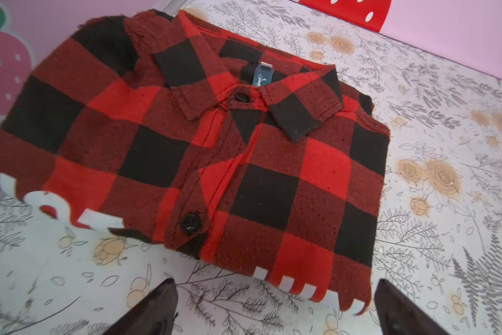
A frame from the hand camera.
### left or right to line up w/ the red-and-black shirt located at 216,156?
left

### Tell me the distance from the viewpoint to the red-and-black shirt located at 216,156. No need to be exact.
144 millimeters

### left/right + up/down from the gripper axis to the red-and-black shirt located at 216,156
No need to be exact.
left: 43 millimeters and up: 33 millimeters

